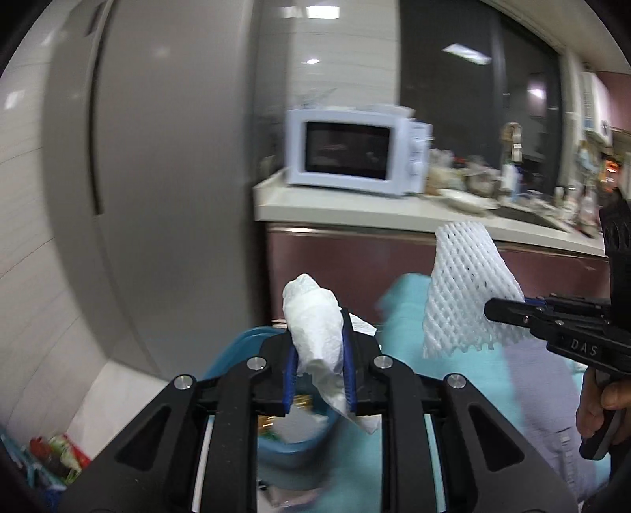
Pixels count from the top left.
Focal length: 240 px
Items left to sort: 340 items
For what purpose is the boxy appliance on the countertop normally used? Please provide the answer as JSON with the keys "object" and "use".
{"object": "microwave", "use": "heating food"}
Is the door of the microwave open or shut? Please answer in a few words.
It is shut.
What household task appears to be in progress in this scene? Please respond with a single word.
Cleaning
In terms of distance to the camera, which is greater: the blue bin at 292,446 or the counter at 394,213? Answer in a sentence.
My answer is the counter.
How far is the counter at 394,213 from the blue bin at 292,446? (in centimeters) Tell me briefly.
Around 53.2 centimetres.
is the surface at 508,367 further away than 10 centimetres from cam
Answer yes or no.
Yes.
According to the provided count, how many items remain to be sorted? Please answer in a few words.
340 items
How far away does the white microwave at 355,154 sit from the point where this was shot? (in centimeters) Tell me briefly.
Close to 68.3 centimetres.
